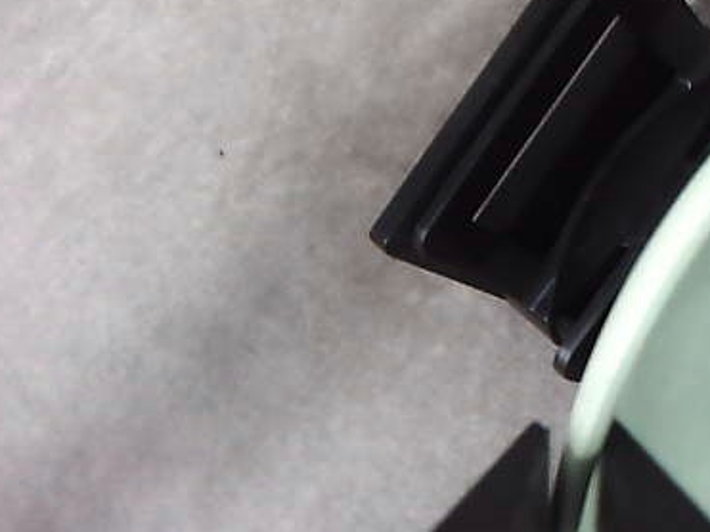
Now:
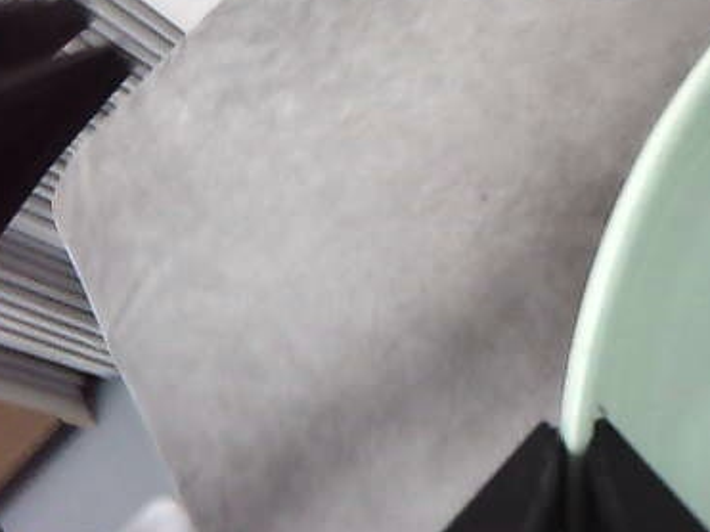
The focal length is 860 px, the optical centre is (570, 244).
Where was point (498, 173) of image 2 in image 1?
[235, 119]
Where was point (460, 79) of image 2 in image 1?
[175, 0]
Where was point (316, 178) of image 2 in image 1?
[23, 156]
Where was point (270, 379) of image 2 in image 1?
[2, 424]
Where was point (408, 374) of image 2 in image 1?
[159, 397]
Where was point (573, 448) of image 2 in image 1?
on the gripper
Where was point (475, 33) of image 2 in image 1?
out of view
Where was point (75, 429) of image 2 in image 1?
out of view
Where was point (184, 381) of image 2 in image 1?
out of view
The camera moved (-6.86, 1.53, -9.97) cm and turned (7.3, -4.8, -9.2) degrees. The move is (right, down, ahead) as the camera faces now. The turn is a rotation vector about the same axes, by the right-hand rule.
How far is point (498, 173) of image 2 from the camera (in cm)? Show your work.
In image 1: (235, 119)
Lens distortion: small
Corrected for the turn = (235, 119) rotated by (-7.3, 4.8, 9.2) degrees = (334, 187)
Shift in x = 334 - 498 = -164 px
Pixels from centre = 334 - 570 = -236 px
Depth = (focal length × move right - pixels from centre × move ahead) / shift = (860 × (-6.86) - (-236) × (-9.97)) / (-164) = (-5899.6 - 2352.92) / (-164) = -8252.52 / (-164) = 50.3 cm
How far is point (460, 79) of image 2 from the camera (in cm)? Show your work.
In image 1: (175, 0)
Lens distortion: small
Corrected for the turn = (175, 0) rotated by (-7.3, 4.8, 9.2) degrees = (302, 70)
Shift in x = 302 - 460 = -158 px
Pixels from centre = 302 - 570 = -268 px
Depth = (focal length × move right - pixels from centre × move ahead) / shift = (860 × (-6.86) - (-268) × (-9.97)) / (-158) = (-5899.6 - 2671.96) / (-158) = -8571.56 / (-158) = 54.3 cm
